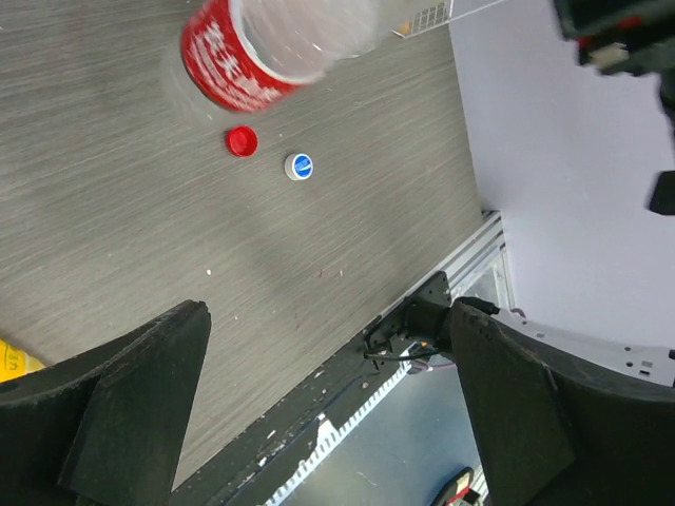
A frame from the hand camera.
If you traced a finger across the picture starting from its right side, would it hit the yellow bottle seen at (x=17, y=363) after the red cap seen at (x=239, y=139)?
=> Yes.
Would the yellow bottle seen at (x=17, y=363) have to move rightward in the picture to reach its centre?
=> Yes.
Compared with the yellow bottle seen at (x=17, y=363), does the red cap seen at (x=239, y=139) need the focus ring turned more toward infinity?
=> Yes.
